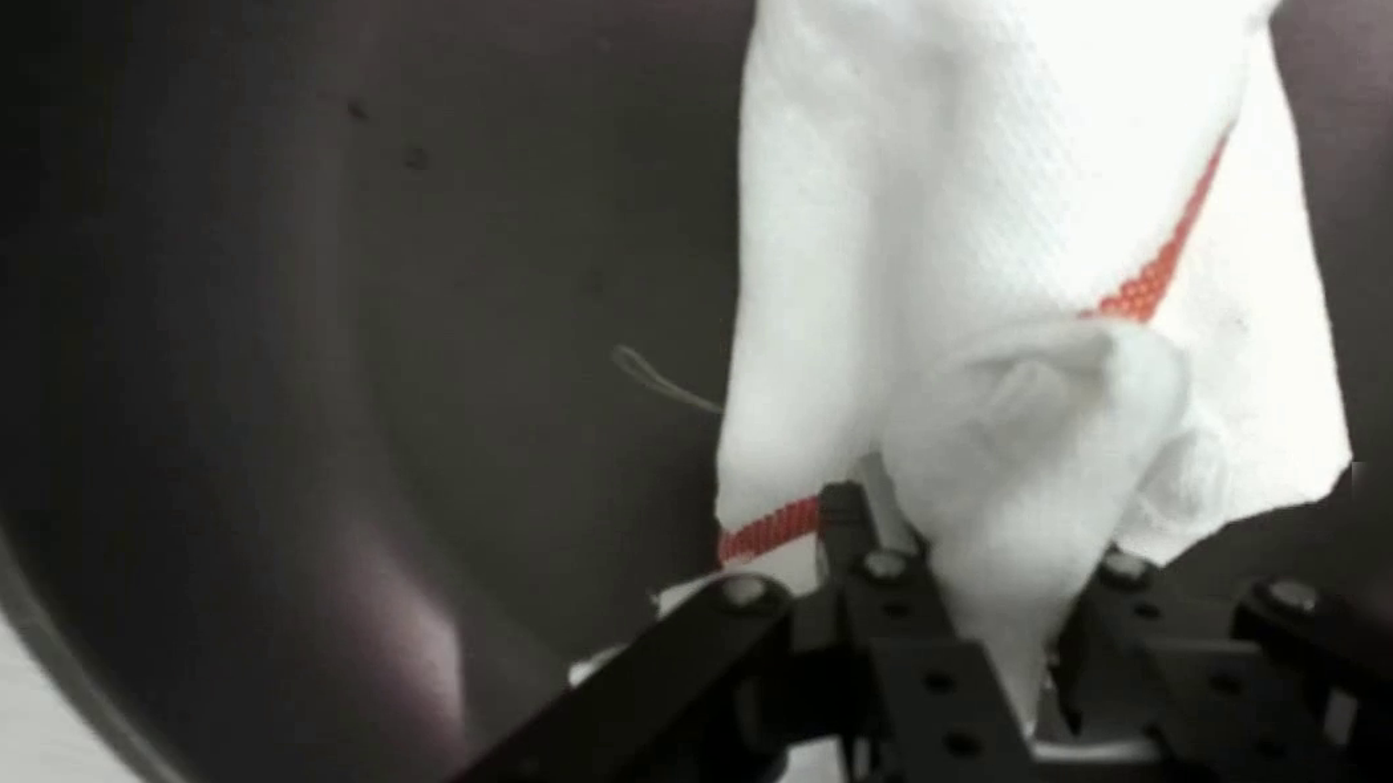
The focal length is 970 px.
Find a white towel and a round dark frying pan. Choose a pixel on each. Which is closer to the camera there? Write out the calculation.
White towel: at (1036, 319), depth ~ 13.7 cm
Round dark frying pan: at (322, 190), depth ~ 17.7 cm
Compare the depths: 13.7 < 17.7
Closer: white towel
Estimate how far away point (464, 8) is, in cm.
16.2
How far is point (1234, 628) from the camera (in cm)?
12.1
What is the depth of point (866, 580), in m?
0.124
